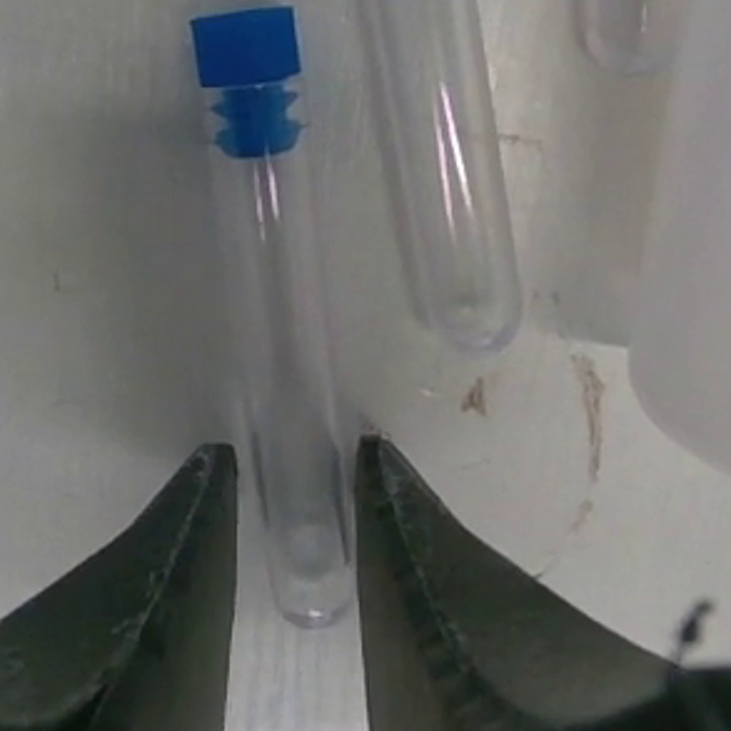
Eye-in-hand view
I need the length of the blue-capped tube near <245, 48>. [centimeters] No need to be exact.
9cm
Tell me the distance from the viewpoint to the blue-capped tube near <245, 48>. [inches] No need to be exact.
5in
